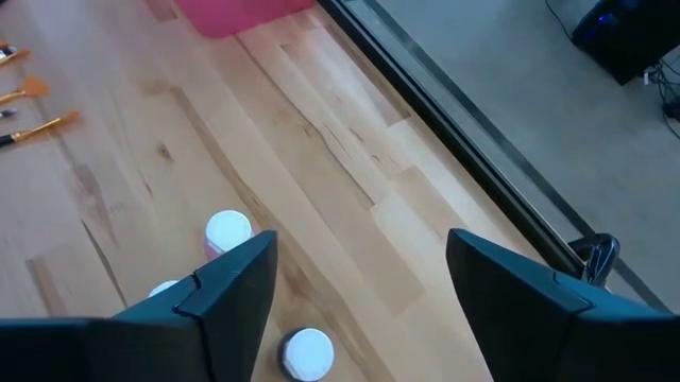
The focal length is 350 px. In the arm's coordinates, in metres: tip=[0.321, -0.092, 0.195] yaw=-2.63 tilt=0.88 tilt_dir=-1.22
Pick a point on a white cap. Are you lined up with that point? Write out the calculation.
White cap: at (308, 350)
Where the gripper would land if it went straight down: (305, 326)
Offset right in the picture ≈ -0.007 m
Offset up in the picture ≈ -0.025 m
Picture right, in the arm's axes = (cos(yaw), sin(yaw)) = (cos(-2.63), sin(-2.63)) = (-0.872, -0.490)
Picture up, in the arm's axes = (-sin(yaw), cos(yaw)) = (0.490, -0.872)
Move = offset right × picture right + offset up × picture up = -0.007 × (-0.872, -0.490) + (-0.025) × (0.490, -0.872) = (-0.006, 0.025) m
Target = tip + move = (0.321, -0.092) + (-0.006, 0.025) = (0.315, -0.067) m
Distance to move = √((-0.006)² + 0.025²) = 0.026 m
Lined up (within 0.02 m)? 0.026 ≥ 0.02, so no
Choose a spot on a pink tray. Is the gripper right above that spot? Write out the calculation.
Pink tray: at (220, 17)
Where the gripper would land if it went straight down: (305, 326)
Offset right in the picture ≈ -0.120 m
Offset up in the picture ≈ 0.339 m
Picture right, in the arm's axes = (cos(yaw), sin(yaw)) = (cos(-2.63), sin(-2.63)) = (-0.872, -0.490)
Picture up, in the arm's axes = (-sin(yaw), cos(yaw)) = (0.490, -0.872)
Move = offset right × picture right + offset up × picture up = -0.120 × (-0.872, -0.490) + 0.339 × (0.490, -0.872) = (0.271, -0.237) m
Target = tip + move = (0.321, -0.092) + (0.271, -0.237) = (0.592, -0.329) m
Distance to move = √(0.271² + (-0.237)²) = 0.360 m
Lined up (within 0.02 m)? 0.360 ≥ 0.02, so no
